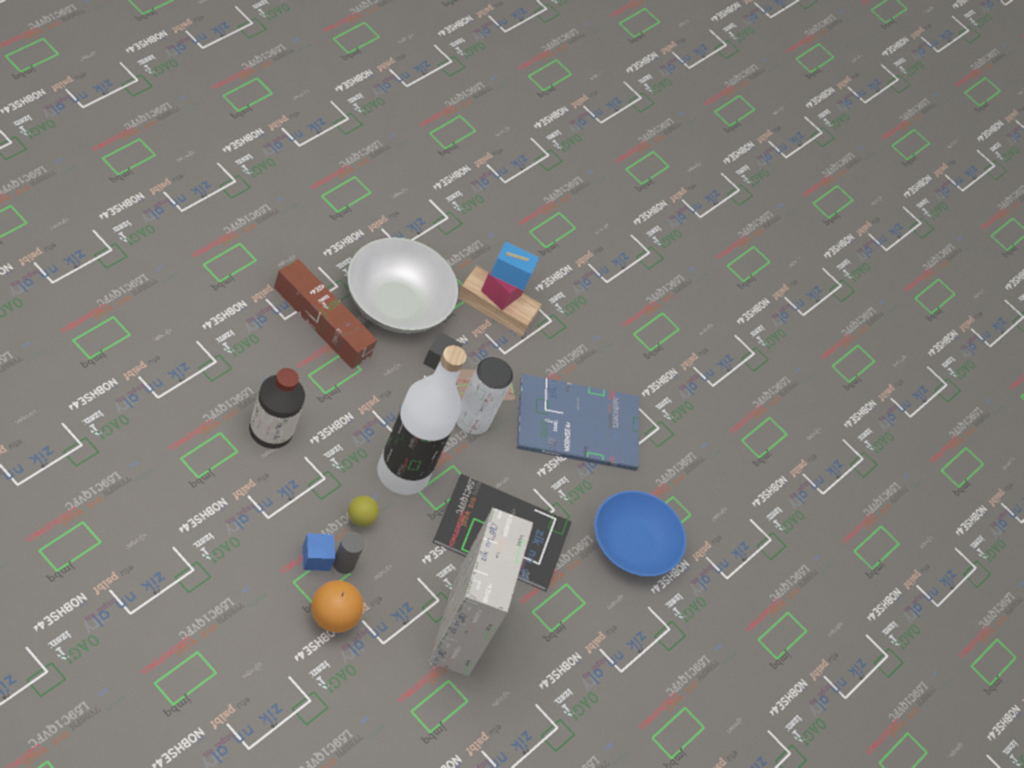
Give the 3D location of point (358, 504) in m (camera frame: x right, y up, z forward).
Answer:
(-0.210, -0.165, 2.492)

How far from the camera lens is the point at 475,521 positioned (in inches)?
100.89

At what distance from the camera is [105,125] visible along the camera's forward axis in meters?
2.777

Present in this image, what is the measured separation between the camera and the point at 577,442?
2.681 m

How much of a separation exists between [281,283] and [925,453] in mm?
1037

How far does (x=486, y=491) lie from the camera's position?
2.594 metres

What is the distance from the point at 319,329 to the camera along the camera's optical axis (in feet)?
8.742

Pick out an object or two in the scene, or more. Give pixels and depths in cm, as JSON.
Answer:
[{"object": "bowl", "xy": [640, 533], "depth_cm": 263.4}, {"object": "book", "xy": [474, 512], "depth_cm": 257.0}]

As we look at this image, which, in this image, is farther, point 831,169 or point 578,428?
point 831,169

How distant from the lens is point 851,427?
2852mm

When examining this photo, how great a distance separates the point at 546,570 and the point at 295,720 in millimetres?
423

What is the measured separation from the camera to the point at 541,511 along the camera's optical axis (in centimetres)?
260.1

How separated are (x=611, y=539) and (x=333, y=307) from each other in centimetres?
52.4

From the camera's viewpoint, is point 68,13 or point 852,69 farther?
point 852,69

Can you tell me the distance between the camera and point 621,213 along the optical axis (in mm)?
2965

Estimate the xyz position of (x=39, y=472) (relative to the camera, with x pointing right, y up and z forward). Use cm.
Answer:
(-63.0, -11.8, 243.3)

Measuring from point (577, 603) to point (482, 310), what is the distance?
0.494m

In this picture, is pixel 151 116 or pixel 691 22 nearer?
pixel 151 116
